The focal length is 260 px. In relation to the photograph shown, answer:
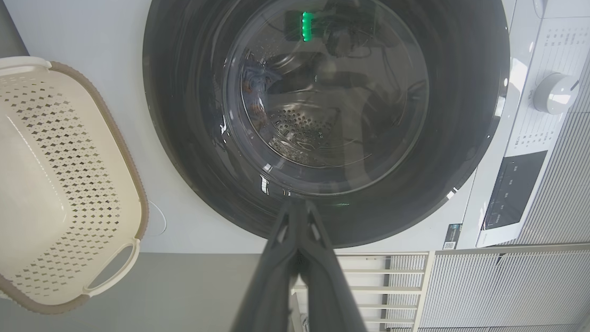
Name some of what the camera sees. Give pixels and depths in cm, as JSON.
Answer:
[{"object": "control panel knob", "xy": [556, 93], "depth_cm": 34.6}, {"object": "clothes", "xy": [254, 81], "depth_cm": 40.1}]

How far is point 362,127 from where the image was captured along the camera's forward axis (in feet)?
1.348

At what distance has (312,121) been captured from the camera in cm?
42.2

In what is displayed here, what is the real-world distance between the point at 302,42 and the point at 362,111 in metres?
0.132

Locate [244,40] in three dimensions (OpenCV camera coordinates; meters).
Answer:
(-0.068, -0.173, 0.370)

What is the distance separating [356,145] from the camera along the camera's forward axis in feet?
1.388

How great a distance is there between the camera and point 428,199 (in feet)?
1.309

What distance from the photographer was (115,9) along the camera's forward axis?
1.165ft

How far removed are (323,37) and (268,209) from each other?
0.278 meters

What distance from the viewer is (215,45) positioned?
1.151ft

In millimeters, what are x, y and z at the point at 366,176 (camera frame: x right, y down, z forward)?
(122, 18, 429)

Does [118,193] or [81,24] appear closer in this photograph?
[81,24]

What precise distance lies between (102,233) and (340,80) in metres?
0.468

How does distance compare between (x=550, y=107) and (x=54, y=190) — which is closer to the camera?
(x=550, y=107)

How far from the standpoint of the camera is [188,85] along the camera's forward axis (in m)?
0.365

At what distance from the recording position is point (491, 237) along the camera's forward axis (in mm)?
481

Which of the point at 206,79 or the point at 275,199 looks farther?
the point at 275,199

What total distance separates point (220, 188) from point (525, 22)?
49.7 centimetres
